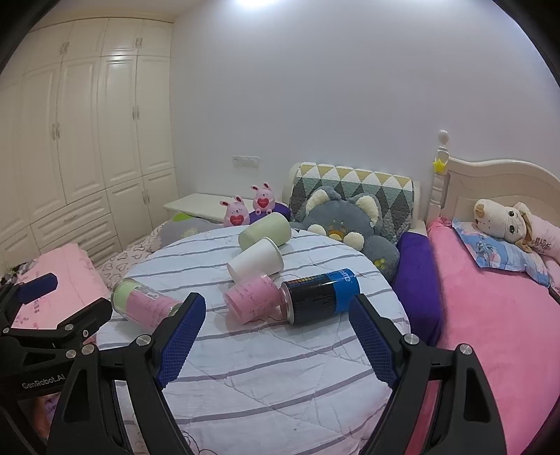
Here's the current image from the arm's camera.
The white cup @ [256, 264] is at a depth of 37.9 centimeters.
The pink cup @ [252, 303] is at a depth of 29.6 centimeters.
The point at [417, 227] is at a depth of 93.9 centimeters.
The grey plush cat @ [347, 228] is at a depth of 94.7 centimeters.
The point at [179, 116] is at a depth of 169.0 centimeters.
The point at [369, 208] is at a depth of 94.4 centimeters.
